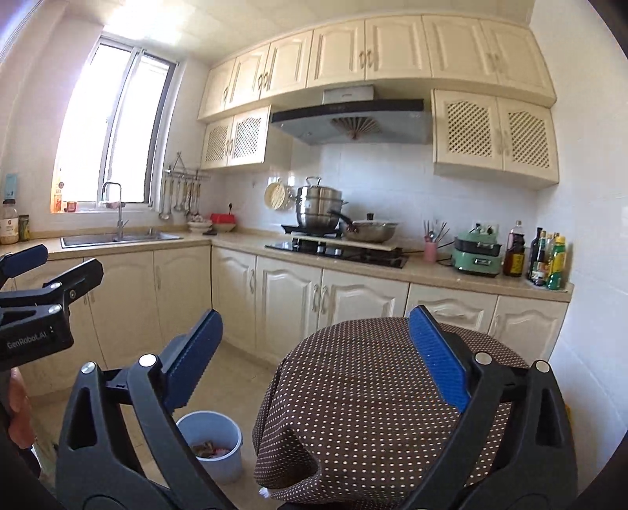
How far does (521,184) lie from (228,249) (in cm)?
183.4

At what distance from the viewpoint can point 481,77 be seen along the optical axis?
79.8cm

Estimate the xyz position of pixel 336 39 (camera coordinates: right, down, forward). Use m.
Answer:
(0.131, -1.291, 1.136)

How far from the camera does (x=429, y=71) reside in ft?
3.039

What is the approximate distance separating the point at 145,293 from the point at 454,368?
4.693 feet

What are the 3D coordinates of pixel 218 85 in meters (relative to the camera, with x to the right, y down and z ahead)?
(-0.837, -1.350, 1.649)

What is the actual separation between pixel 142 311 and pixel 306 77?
1.692 m

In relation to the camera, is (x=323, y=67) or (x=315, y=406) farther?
(x=323, y=67)

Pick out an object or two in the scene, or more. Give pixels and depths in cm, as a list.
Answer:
- brown polka-dot cloth (361,396): 33.7 cm
- beige counter (451,276): 93.0 cm

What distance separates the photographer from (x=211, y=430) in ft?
2.174

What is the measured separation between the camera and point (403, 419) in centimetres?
27.7

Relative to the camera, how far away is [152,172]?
1615 millimetres

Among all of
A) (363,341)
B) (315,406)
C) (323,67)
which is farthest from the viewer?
(323,67)

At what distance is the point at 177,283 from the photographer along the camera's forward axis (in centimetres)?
127.8

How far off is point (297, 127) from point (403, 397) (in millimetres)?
1468

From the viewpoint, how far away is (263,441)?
0.357 m

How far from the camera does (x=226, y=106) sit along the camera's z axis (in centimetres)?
160.5

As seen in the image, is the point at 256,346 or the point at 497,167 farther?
the point at 256,346
